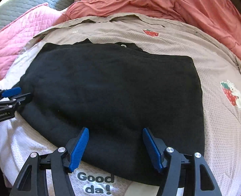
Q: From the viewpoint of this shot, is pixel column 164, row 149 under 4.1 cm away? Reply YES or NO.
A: NO
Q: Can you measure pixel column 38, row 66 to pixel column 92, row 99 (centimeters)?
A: 19.4 cm
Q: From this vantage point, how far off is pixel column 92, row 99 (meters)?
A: 0.126 m
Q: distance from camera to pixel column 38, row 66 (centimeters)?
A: 18.4 cm
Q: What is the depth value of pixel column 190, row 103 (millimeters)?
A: 119 mm
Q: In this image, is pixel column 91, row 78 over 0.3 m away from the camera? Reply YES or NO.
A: NO
